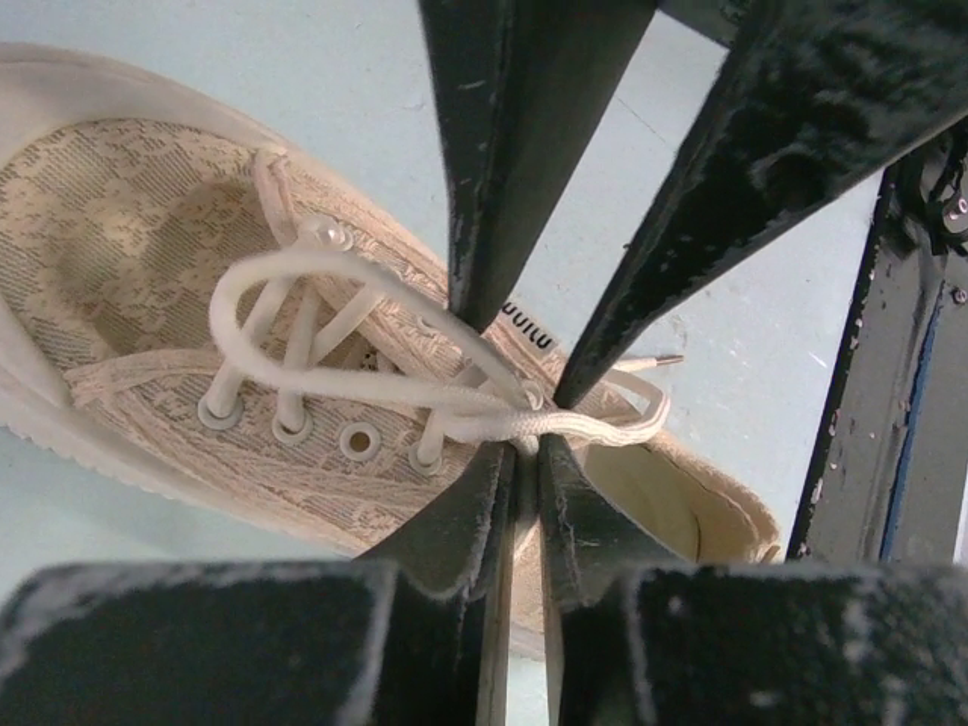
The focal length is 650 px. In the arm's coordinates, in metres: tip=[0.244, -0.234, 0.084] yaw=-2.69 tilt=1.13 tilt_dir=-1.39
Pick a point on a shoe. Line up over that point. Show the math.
Shoe: at (97, 195)
Spot straight below the gripper: (409, 454)
Gap right in the picture: about -0.091 m
Gap up in the picture: about 0.054 m
Picture right, in the arm's axes = (cos(yaw), sin(yaw)) = (cos(-2.69), sin(-2.69)) = (-0.900, -0.436)
Picture up, in the arm's axes = (-sin(yaw), cos(yaw)) = (0.436, -0.900)
Move = gap right * picture right + gap up * picture up = -0.091 * (-0.900, -0.436) + 0.054 * (0.436, -0.900) = (0.105, -0.009) m
Goal = tip + move = (0.244, -0.234) + (0.105, -0.009) = (0.349, -0.243) m
Length of the move = sqrt(0.105^2 + (-0.009)^2) = 0.105 m
Lined up to begin with (within 0.02 m)? 0.105 >= 0.02, so no
